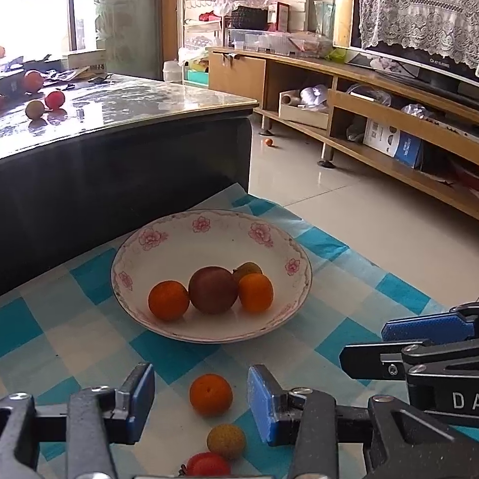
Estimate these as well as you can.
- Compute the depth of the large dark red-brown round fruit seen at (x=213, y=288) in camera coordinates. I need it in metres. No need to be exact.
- 0.31 metres
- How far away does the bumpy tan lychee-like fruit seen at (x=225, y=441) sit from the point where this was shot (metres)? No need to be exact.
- 0.23 metres
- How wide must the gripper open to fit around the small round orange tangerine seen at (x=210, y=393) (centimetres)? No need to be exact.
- 3 centimetres
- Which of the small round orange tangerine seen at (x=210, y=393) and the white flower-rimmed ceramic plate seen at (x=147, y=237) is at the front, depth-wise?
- The small round orange tangerine
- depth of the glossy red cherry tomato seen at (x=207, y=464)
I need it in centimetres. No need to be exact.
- 21 centimetres
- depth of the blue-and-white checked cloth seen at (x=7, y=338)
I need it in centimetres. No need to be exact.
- 31 centimetres
